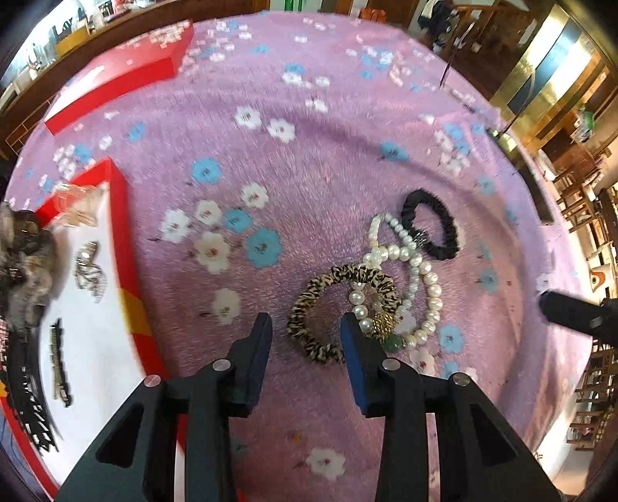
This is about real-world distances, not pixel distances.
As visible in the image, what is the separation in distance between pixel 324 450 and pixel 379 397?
0.085m

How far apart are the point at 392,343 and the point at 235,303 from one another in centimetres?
9.7

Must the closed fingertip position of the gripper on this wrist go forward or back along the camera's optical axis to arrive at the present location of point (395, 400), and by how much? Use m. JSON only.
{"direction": "back", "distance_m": 0.071}

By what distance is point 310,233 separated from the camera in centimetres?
15.4

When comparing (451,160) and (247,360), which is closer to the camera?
(247,360)

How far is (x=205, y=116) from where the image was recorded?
179mm

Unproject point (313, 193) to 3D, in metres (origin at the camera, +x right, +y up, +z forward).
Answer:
(0.004, 0.046, 0.164)

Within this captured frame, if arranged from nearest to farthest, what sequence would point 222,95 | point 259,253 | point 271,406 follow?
point 271,406
point 259,253
point 222,95

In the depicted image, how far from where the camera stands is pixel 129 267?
0.118 metres

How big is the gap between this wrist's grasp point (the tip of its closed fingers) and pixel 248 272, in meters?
0.045

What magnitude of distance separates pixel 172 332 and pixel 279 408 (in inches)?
3.06

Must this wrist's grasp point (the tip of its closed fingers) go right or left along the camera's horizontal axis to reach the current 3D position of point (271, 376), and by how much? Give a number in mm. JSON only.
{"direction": "left", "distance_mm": 20}

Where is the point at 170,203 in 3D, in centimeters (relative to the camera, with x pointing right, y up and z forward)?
(-10.0, 4.0, 14.8)

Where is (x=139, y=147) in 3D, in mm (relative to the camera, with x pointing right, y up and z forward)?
(-155, 103, 161)

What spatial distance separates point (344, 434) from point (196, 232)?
0.524 feet

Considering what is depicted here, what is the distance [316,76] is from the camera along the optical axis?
0.221m

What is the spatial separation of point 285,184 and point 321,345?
0.366 ft

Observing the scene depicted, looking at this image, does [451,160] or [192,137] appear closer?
[192,137]

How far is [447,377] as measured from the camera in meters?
0.132

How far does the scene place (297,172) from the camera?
16.9 cm

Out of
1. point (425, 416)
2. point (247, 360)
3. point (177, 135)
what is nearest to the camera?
point (425, 416)

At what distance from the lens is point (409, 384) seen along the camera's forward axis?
0.065 meters

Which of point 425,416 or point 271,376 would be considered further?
point 271,376

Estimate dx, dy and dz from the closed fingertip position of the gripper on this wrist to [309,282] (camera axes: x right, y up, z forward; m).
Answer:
(0.001, 0.020, 0.013)

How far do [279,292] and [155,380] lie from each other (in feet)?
0.287

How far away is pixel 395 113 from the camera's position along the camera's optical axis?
213 millimetres

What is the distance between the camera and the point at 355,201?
166 millimetres
